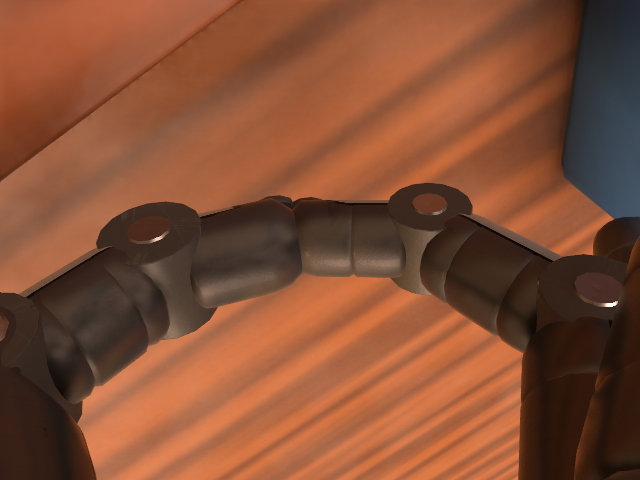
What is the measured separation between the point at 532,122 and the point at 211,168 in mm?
103

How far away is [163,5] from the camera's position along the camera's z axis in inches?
3.88

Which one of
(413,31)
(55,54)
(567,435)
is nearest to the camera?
(567,435)

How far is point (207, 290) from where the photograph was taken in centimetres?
10.9

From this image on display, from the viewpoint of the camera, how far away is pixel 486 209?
205 mm

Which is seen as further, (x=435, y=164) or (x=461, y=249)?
(x=435, y=164)

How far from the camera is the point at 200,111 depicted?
0.14 m

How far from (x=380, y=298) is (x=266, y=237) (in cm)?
11.1

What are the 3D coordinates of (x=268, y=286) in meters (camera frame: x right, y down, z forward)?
(-0.010, 0.009, 0.113)

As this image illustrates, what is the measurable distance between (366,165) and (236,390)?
0.326 feet

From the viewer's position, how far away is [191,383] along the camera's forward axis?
0.666ft

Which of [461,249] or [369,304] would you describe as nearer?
[461,249]

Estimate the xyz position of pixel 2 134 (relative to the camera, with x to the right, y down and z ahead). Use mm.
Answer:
(-55, -18, 102)

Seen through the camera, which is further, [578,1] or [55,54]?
[578,1]

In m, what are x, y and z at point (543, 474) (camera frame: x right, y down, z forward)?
(0.027, 0.028, 0.070)

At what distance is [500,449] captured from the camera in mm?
351

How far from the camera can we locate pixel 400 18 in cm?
14.5

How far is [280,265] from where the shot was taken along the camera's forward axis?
11.1 centimetres

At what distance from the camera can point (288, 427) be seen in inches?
9.65

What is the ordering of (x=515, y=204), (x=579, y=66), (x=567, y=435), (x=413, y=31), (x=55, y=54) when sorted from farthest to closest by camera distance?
(x=515, y=204)
(x=579, y=66)
(x=413, y=31)
(x=55, y=54)
(x=567, y=435)

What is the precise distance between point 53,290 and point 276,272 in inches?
1.51

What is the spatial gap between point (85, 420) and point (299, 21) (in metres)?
0.14
